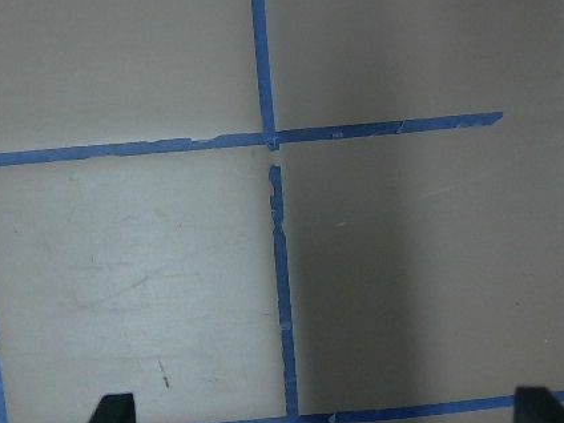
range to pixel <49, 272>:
49.5 cm
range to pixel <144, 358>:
51.1 cm
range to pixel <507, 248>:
50.7 cm
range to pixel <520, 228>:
50.5 cm
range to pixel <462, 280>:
51.1 cm
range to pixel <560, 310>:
51.9 cm
